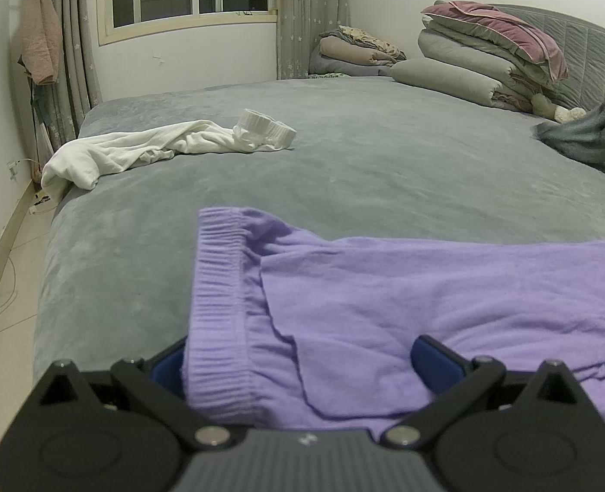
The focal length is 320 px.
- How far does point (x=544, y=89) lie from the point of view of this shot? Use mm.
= 1110
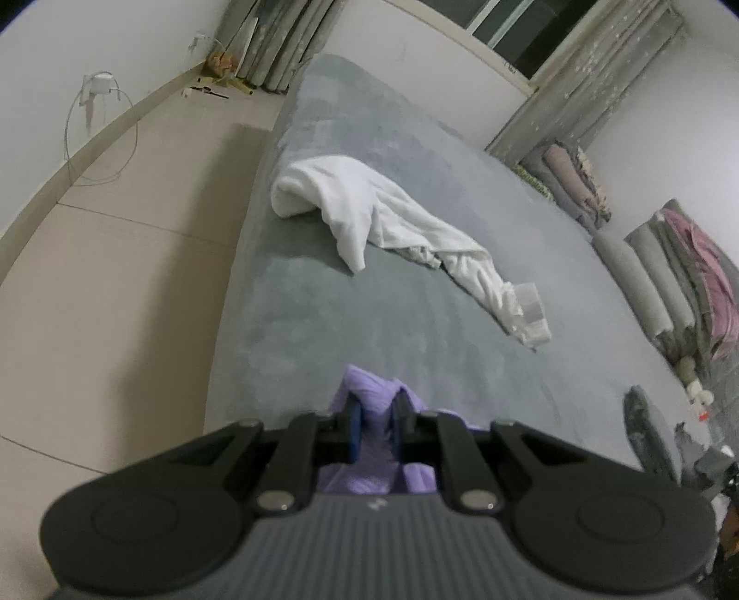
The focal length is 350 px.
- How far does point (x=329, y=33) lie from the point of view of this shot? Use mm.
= 1496
